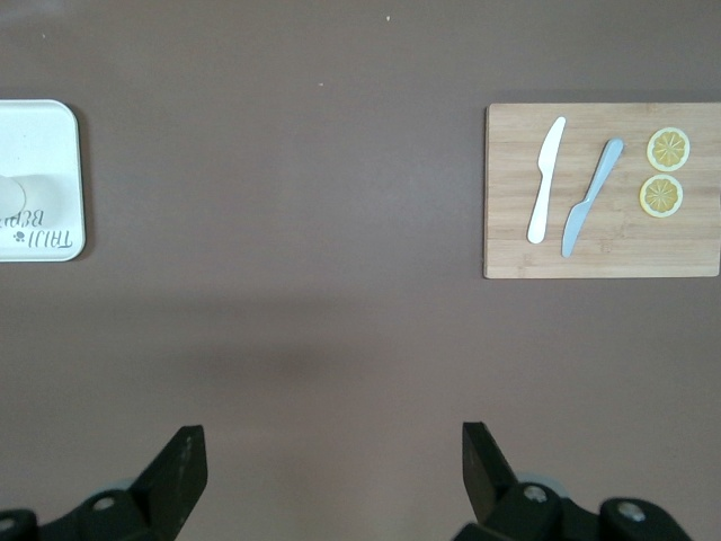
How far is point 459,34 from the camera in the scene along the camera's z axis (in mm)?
591

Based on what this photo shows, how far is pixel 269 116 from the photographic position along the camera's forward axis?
0.601 m

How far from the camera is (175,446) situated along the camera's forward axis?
0.131 metres

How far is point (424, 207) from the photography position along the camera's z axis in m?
0.611

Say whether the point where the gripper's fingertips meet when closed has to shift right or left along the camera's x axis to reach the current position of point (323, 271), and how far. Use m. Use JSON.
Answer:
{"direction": "left", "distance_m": 0.045}

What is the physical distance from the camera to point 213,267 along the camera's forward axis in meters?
0.618

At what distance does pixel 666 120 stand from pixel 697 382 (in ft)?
1.244

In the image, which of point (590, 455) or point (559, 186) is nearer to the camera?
point (559, 186)

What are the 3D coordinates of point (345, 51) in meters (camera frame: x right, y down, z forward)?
(-0.024, -0.302, 0.593)

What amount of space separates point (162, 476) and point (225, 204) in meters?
0.535

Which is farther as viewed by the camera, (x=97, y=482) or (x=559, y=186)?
(x=97, y=482)

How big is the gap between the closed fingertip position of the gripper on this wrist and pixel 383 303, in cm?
46.1

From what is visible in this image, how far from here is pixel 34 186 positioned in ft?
1.990

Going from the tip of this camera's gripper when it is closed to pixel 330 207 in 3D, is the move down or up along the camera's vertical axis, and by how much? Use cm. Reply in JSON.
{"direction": "up", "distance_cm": 15.0}

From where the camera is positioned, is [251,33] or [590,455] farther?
[590,455]

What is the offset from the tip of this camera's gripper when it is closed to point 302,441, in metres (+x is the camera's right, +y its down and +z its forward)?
(-0.078, 0.189, 0.476)

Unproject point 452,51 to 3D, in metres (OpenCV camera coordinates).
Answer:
(0.122, -0.303, 0.593)

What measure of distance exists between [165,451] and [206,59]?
60.1 cm

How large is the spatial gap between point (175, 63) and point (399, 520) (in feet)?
2.400

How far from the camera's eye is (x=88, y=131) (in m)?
0.603

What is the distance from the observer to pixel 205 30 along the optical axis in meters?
0.591

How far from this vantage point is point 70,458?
64.2 cm

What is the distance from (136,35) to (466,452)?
2.243 ft

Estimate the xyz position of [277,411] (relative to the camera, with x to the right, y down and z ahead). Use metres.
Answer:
(-0.125, 0.204, 0.636)

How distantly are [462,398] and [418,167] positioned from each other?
33.8cm
